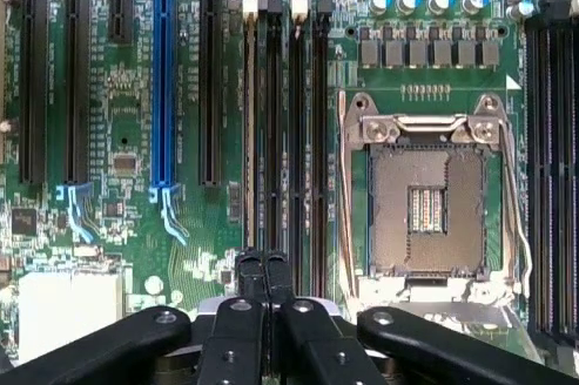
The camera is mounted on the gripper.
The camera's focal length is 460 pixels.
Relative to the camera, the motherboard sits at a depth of 21.2 centimeters.
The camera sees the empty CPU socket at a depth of 20.1 centimeters.
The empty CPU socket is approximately 4.8 centimeters in width.
